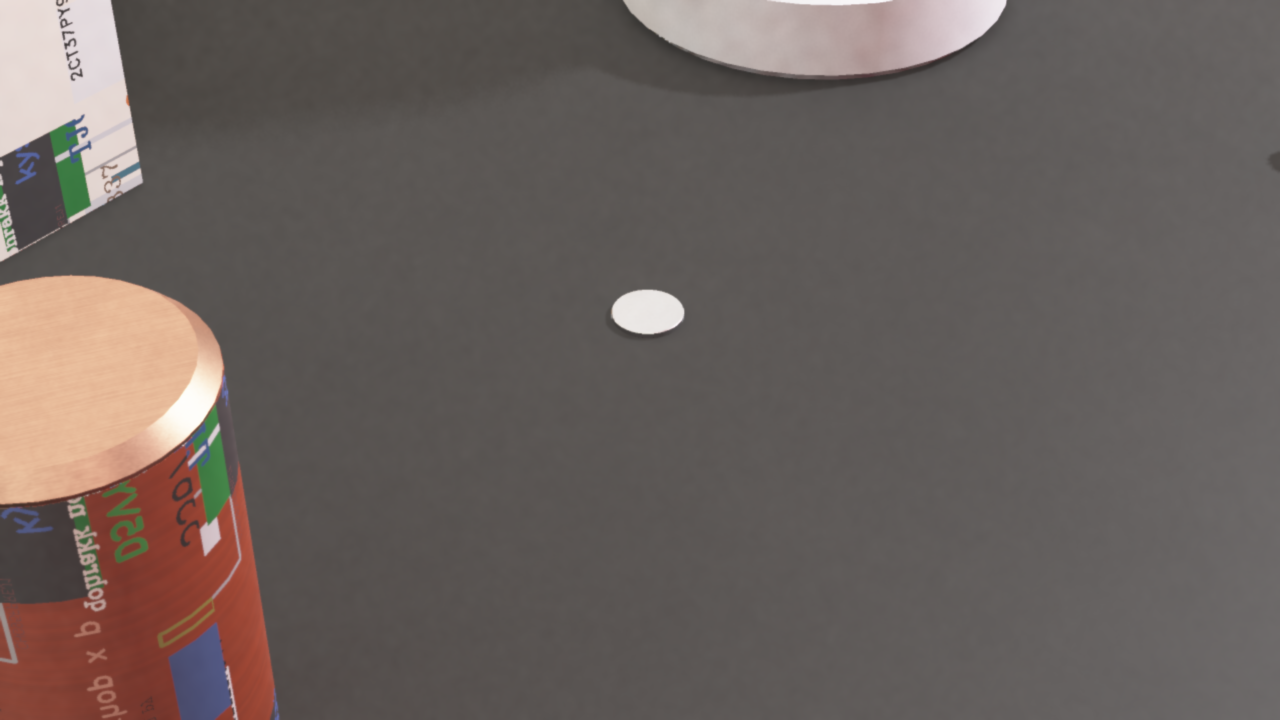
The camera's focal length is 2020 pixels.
distance the spot at column 821, row 56 to the coin seen at column 647, row 314 - 14.7 cm
the coin seen at column 647, row 314 depth - 58.7 cm
the spot at column 1058, row 675 distance to camera - 47.9 cm
depth to the spot at column 183, row 663 - 38.9 cm
the spot at column 279, row 91/the spot at column 6, row 119 closer to camera - The spot at column 6, row 119
camera range to the spot at column 235, row 386 - 56.3 cm
camera range to the spot at column 821, row 56 - 68.6 cm
